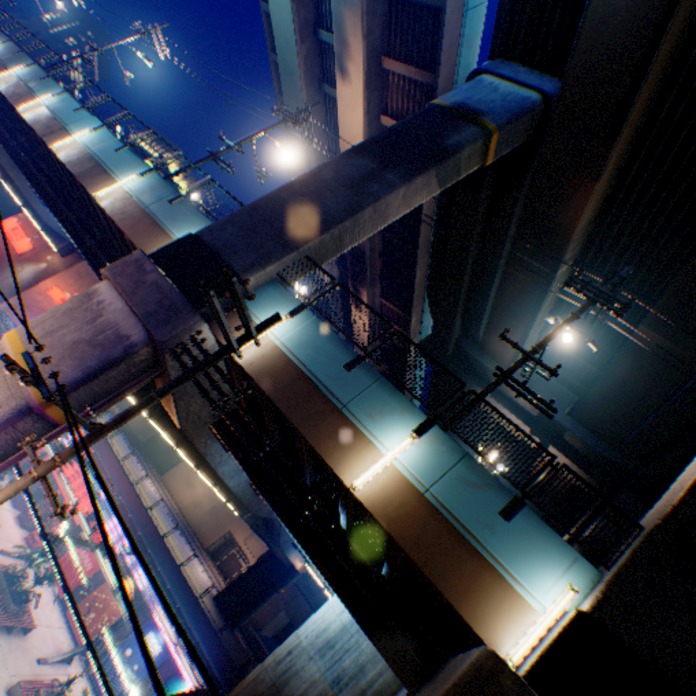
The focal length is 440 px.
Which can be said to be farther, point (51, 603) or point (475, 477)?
point (51, 603)

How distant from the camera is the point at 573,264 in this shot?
2145 cm

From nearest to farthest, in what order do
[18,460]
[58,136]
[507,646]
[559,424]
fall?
[507,646], [18,460], [58,136], [559,424]

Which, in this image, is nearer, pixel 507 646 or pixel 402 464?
pixel 507 646

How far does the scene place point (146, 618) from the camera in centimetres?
2600

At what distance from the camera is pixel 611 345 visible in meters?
22.7

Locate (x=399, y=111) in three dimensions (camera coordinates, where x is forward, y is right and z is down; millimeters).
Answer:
(23565, 2648, -12148)

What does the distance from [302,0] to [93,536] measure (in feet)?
92.8

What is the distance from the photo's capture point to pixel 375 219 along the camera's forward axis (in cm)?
1511

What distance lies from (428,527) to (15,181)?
133 ft

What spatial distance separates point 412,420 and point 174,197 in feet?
40.8

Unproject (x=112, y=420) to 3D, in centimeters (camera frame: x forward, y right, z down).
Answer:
(736, -407, 127)

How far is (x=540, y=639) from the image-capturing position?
24.6ft

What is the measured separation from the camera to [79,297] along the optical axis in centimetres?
1259

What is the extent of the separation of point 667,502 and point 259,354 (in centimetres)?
969

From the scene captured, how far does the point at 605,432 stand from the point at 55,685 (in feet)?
103

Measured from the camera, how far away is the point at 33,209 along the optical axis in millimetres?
36869

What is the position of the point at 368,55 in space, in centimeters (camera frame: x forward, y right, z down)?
(2155, 93, -1368)

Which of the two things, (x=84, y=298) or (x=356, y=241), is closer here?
(x=84, y=298)

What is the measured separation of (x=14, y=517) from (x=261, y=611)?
85.0 ft

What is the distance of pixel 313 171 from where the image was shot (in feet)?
51.5

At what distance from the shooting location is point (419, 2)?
19.2 meters

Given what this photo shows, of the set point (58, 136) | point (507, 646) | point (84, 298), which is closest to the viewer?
point (507, 646)
